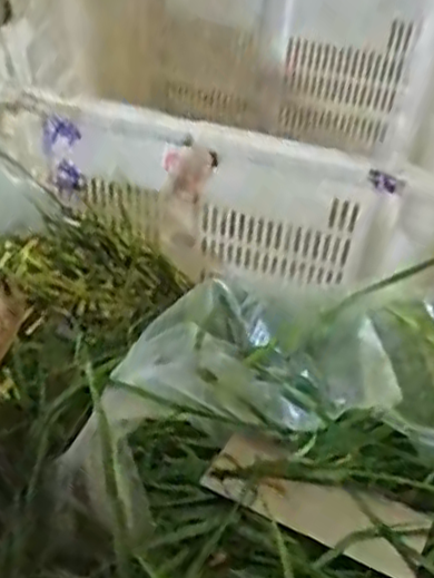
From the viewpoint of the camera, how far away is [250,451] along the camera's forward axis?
610 mm

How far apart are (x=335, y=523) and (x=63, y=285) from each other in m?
0.376

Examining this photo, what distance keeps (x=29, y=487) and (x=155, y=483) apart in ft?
0.341

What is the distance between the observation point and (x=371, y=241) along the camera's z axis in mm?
809

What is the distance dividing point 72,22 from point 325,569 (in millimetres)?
927

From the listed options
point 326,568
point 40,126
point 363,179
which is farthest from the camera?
point 40,126

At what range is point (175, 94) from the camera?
1.227m

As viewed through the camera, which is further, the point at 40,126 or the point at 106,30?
the point at 106,30

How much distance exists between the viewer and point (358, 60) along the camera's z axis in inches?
43.01

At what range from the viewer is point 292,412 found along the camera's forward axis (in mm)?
628

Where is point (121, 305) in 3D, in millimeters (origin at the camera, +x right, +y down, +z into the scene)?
(-104, 19, 832)

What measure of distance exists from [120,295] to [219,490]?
1.048 ft

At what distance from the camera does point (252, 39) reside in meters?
1.110

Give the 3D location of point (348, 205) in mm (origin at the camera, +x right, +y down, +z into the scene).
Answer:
(133, -83, 780)

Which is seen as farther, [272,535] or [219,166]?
[219,166]

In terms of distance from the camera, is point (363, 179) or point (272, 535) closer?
point (272, 535)

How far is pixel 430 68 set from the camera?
1.041 m

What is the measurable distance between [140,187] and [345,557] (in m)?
0.480

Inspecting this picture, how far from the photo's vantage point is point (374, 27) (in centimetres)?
104.0

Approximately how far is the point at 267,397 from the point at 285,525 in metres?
0.120

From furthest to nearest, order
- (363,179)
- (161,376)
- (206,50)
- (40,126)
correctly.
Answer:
(206,50)
(40,126)
(363,179)
(161,376)

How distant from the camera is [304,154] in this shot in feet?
2.480

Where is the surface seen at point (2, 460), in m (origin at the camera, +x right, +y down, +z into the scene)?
(-0.179, 0.143, 0.619)
